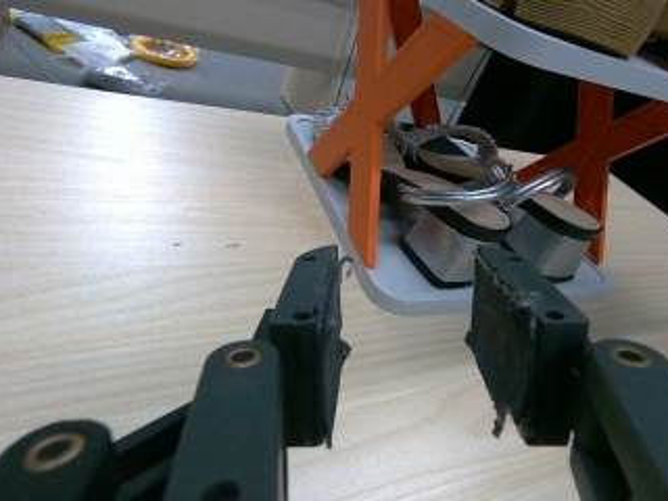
How far from the camera would you say point 349,134 is in centimetres?
=> approx. 32 cm
For this image, determine the depth of point 462,345. I need it in centimetres.
=> approx. 28 cm
How much more distant from the viewpoint is point 353,46 than point 493,454 in centimetres?
=> approx. 136 cm
Compute the depth of point 272,191 in camera coordinates. I need it in centimetres.
=> approx. 35 cm
How far would I have to move to get from point 428,76 to point 522,21 in a straight line in centimetres?
=> approx. 6 cm
Given 40 cm, is point 428,76 nearer the camera than that? Reply YES or NO.
=> YES
How much distance separates the camera from point 522,21 in centimetres?
=> approx. 20 cm
